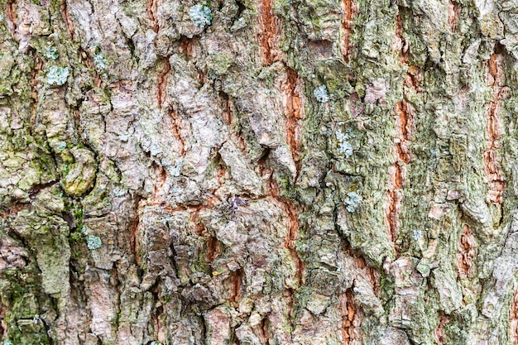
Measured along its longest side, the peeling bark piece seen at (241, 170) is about 5 cm.
